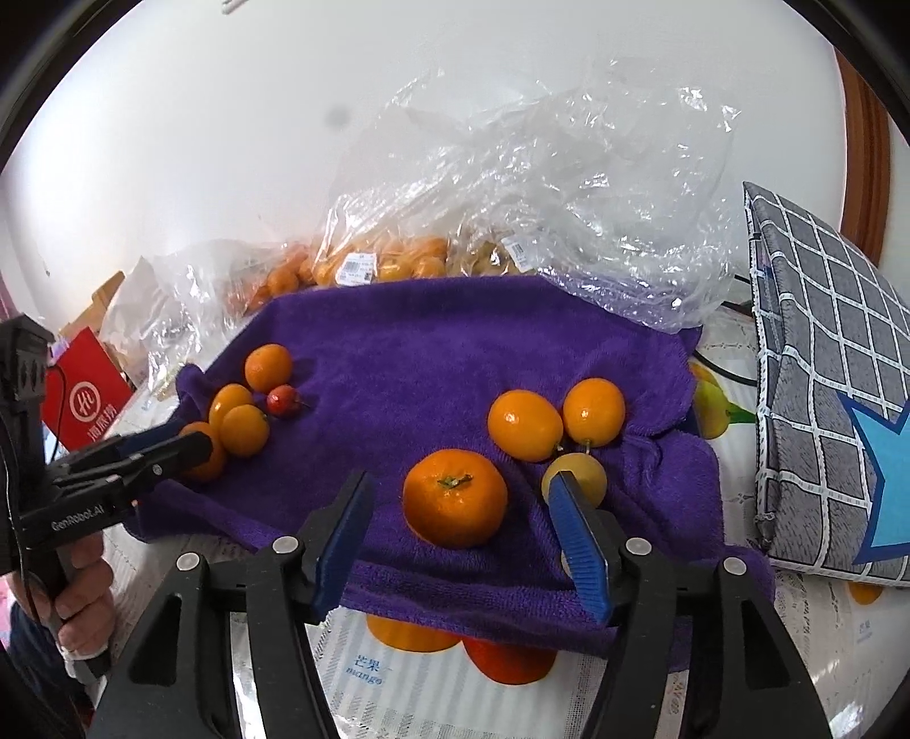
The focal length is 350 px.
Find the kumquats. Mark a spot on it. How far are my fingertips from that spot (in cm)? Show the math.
Where the fingertips would meet: pixel (464, 483), depth ≈ 12.9 cm
Kumquats: pixel (524, 423), depth ≈ 15.5 cm
Ahead = object depth - fingertip depth = 15.5 - 12.9 = 2.6 cm
Right of the fingertips ≈ 2.7 cm
Down from the fingertips ≈ -2.0 cm
Distance = √(ahead² + right² + down²) = √(2.6² + 2.7² + (-2.0)²) = 4.2 cm
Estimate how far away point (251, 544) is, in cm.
12.2
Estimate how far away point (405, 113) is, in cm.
22.3
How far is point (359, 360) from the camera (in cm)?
25.4
